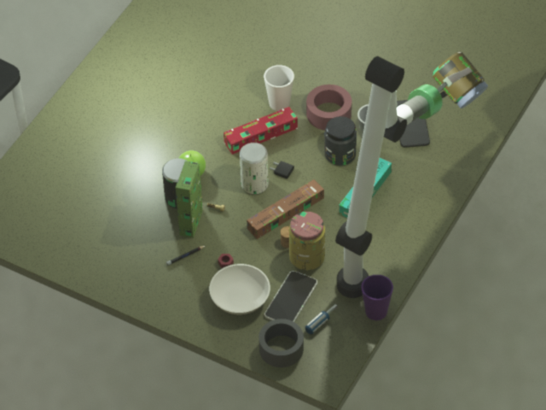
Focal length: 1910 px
<question>Under 23 feet from the camera, the surface at (281,302)?</question>
<answer>Yes</answer>
<question>Camera distance of the box seen at (285,208)?</question>
<answer>Somewhere near 15.0 feet.</answer>
<question>What depth does the camera see the bowl seen at (240,289) at?</question>
<answer>Its depth is about 14.6 feet.</answer>
<question>Depth reading at the surface at (363,26)?</question>
<answer>It's 16.4 feet away.</answer>
<question>Quick sanity check: the jar seen at (306,241) more than 20 feet out from the camera?</question>
<answer>No</answer>
<question>what depth is the surface at (129,135) at</question>
<answer>Depth: 15.7 feet.</answer>
